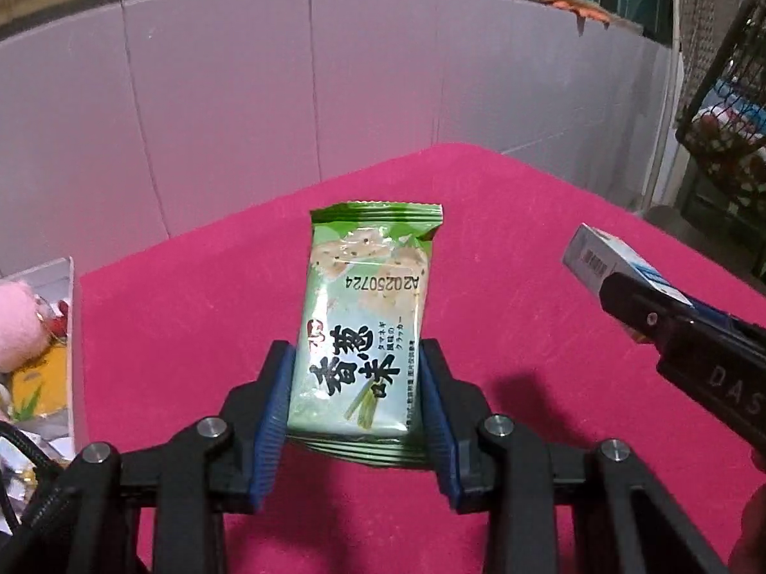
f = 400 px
Query: Flicking between left and right images of a stereo camera here, which would appear to jump more: the green packet near (355, 370) or the pink plush toy?
Result: the green packet
Query: Sliding the pink plush toy toward the green packet near (355, 370)? Push it right or left, as the camera sees it?
Result: right
Query: Suppose the pink plush toy and the green packet near (355, 370) trade spots. Would the pink plush toy then be the one farther left in the image?
Result: no
